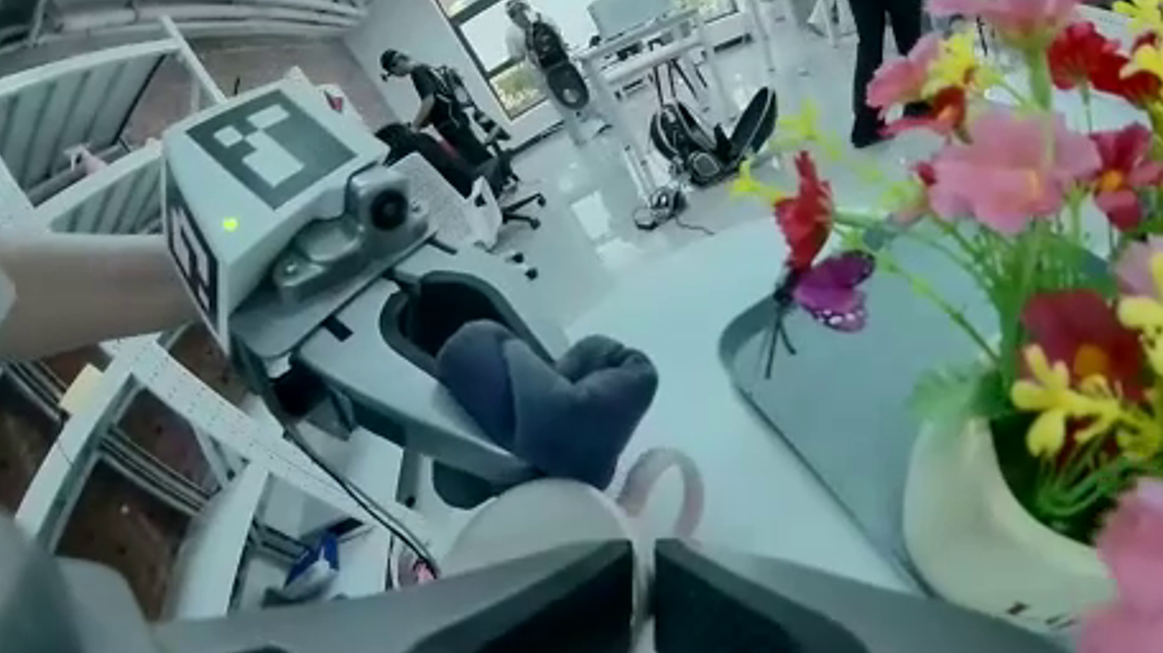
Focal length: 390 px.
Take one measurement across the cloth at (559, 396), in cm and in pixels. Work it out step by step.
Actual size ≈ 7.4 cm
Opposite edges: (447, 340), (632, 433)
Apparent size = √((632 - 447)² + (433 - 340)²) = 207 px
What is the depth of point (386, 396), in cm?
12.4
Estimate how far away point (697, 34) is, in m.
1.99
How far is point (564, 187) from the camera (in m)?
2.61
